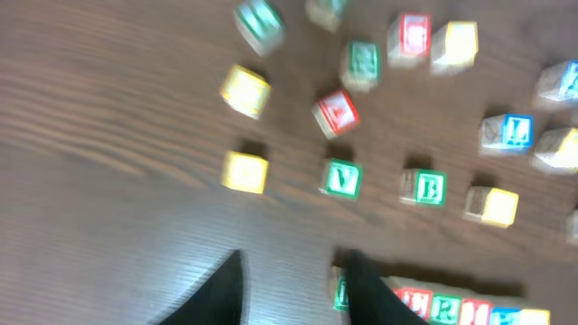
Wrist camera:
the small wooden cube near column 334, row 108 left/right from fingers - Right by 40 mm.
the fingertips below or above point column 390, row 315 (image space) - Above.
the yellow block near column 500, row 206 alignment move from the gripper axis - Right by 203 mm, down by 90 mm.
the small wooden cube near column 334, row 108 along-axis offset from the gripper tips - 193 mm.
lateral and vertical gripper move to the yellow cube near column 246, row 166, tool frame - Left by 39 mm, down by 44 mm.
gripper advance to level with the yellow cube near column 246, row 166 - 159 mm.
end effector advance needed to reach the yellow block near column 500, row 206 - 164 mm.
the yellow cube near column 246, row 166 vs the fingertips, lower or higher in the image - Higher.
